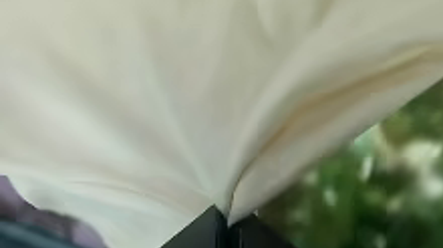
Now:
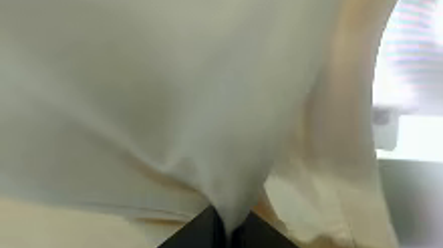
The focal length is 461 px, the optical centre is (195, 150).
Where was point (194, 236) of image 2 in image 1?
on the gripper
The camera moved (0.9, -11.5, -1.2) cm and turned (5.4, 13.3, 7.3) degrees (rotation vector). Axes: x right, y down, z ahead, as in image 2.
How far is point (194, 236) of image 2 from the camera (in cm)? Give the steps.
Same point in image 1: it moves with the camera, so can't triangulate
Depth by eye: about 13.1 cm
